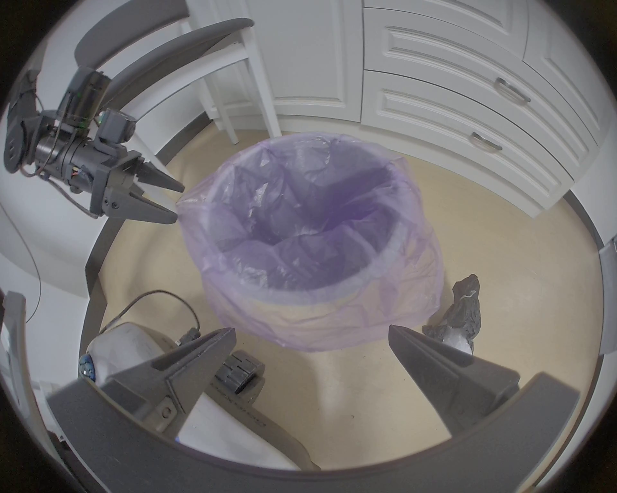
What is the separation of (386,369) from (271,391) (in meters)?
0.241

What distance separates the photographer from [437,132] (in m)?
0.354

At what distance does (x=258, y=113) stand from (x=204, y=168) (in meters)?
0.338

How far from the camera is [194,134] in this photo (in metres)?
0.794

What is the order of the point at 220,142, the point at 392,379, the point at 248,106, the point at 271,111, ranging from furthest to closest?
the point at 220,142 → the point at 248,106 → the point at 271,111 → the point at 392,379

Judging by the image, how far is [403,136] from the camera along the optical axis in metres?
0.437

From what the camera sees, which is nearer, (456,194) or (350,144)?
(350,144)

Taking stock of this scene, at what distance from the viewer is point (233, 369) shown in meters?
0.212

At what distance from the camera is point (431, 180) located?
1.432 feet

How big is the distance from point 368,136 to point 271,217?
50.3 cm

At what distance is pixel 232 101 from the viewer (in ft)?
1.823

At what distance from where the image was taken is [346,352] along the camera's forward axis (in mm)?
294

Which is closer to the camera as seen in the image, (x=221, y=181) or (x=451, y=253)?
(x=221, y=181)

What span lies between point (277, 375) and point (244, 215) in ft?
1.054

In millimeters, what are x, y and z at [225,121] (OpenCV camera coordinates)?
(-349, -531, 552)

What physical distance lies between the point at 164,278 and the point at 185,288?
107mm

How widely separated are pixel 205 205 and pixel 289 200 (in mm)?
131

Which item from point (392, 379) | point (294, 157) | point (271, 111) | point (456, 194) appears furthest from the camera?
point (456, 194)

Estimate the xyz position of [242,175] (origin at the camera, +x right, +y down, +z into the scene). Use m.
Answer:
(-0.090, -0.100, 0.211)

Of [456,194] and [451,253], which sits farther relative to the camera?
[456,194]

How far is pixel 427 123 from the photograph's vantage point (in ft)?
1.150

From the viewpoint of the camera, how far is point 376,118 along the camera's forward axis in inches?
16.64

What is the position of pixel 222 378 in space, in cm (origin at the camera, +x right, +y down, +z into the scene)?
(-12.9, 19.8, 19.4)
